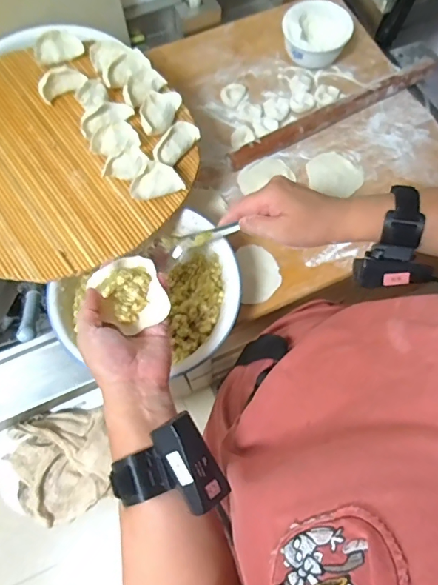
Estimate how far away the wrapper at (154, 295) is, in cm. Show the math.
Edges: (112, 261), (143, 330)
Real span ≈ 7.2 cm
Span in the image = sqrt((143 - 112)^2 + (330 - 261)^2) = 76 px
Focal length ≈ 440 px
Depth = focal length * real span / span in the image = 440 * 7.2 / 76 = 41.7 cm
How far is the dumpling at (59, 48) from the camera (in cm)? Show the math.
Edges: (33, 48), (84, 48)
Real span ≈ 6.8 cm
Span in the image = 84 - 33 = 51 px
Depth = focal length * real span / span in the image = 440 * 6.8 / 51 = 58.7 cm
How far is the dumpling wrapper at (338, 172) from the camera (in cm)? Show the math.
Edges: (306, 174), (363, 174)
Real span ≈ 8.5 cm
Span in the image = 363 - 306 = 57 px
Depth = focal length * real span / span in the image = 440 * 8.5 / 57 = 65.6 cm
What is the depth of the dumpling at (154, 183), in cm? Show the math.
Edges: (129, 186), (185, 186)
Real span ≈ 6.5 cm
Span in the image = 185 - 129 = 56 px
Depth = focal length * real span / span in the image = 440 * 6.5 / 56 = 51.1 cm
